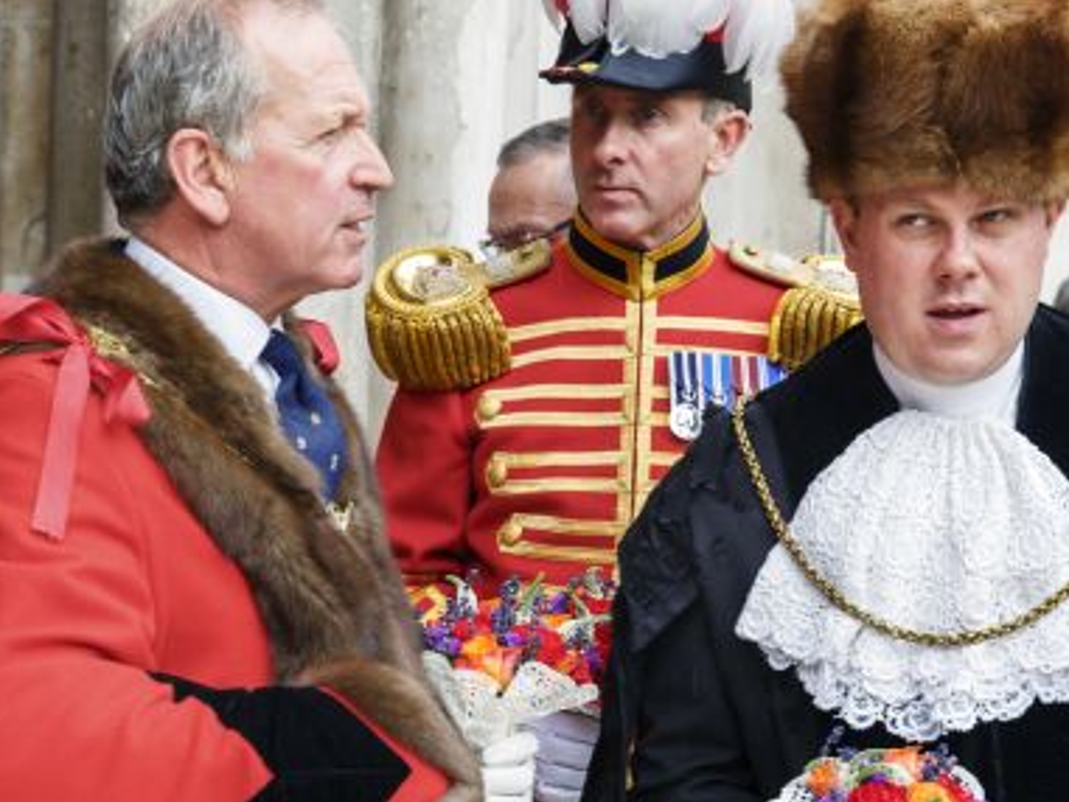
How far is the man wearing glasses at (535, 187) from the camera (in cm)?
505.1
